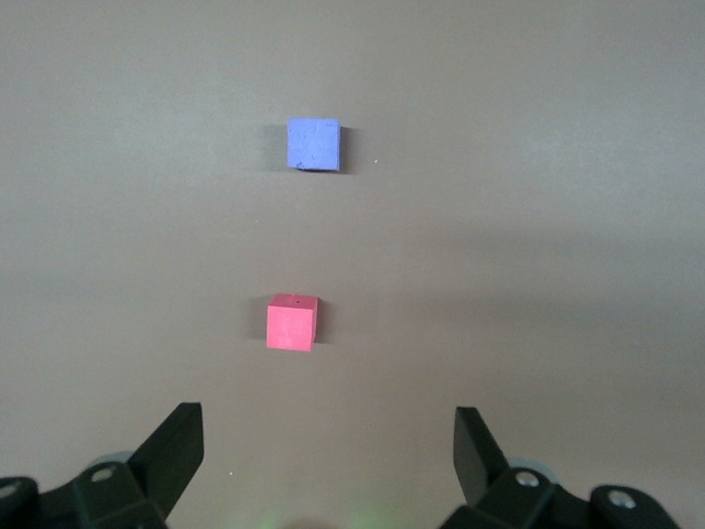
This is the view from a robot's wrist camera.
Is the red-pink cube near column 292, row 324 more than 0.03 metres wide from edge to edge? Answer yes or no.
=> yes
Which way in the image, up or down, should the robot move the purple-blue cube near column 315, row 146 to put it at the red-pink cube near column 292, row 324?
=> down
